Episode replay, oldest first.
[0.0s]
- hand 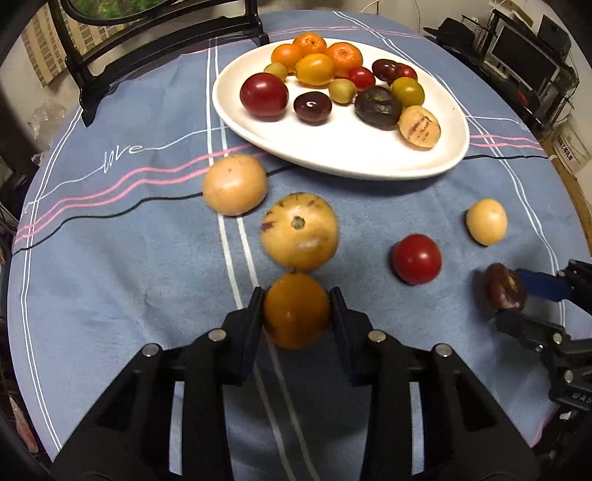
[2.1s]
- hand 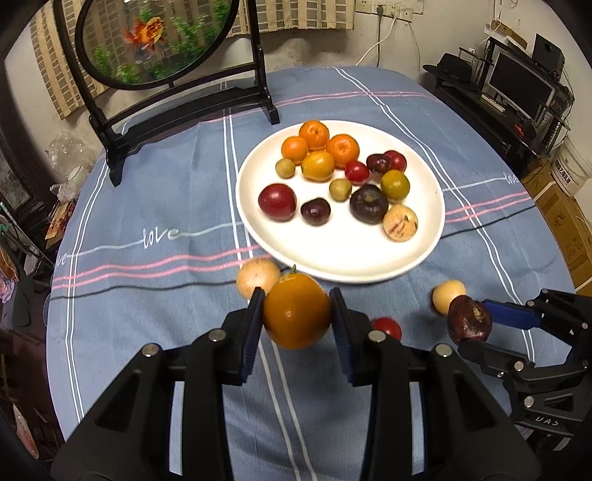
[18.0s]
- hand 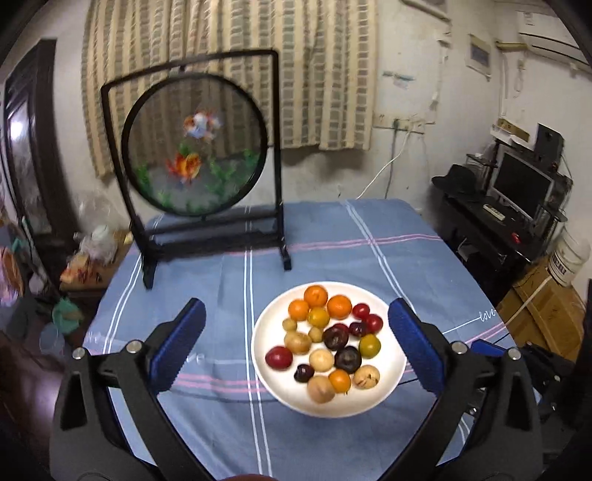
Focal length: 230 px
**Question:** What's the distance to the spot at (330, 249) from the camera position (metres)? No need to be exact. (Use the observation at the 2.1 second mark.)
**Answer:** 0.24

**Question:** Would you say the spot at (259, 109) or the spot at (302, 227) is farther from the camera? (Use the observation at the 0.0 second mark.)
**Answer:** spot at (259, 109)

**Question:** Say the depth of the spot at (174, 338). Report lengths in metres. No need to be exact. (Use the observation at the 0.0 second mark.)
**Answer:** 0.12

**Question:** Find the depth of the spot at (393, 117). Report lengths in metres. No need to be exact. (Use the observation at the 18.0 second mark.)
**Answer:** 0.99

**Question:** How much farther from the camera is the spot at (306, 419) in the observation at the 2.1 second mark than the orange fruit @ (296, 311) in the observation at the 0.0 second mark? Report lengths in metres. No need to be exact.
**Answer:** 0.06

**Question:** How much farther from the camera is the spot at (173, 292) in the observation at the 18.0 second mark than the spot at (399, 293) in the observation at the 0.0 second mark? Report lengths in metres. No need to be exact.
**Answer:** 0.30

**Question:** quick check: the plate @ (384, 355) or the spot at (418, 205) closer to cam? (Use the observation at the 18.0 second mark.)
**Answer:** plate @ (384, 355)

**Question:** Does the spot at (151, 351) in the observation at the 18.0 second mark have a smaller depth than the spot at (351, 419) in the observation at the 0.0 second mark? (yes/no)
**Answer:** Yes.

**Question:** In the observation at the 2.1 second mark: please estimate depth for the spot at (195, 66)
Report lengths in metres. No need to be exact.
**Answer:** 0.29

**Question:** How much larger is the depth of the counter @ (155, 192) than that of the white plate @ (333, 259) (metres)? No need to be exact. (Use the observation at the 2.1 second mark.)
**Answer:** 0.07

